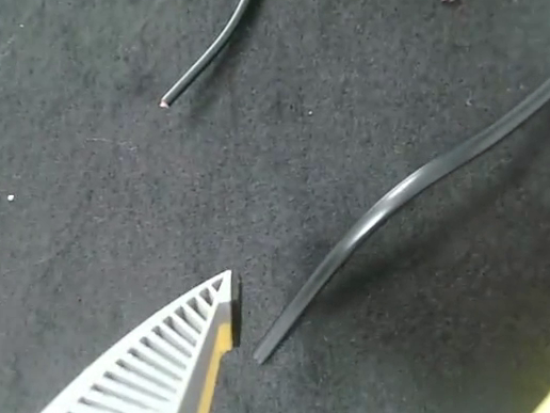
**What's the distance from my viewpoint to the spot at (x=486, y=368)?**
I'd estimate 13.4 centimetres.

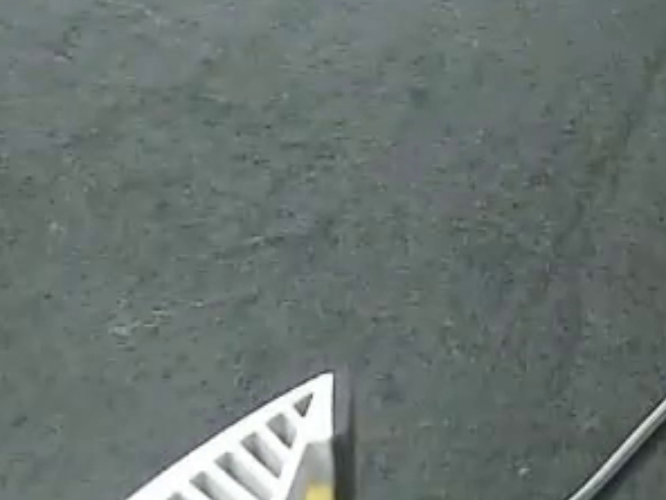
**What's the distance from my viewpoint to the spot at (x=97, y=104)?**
I'd estimate 26.1 centimetres.

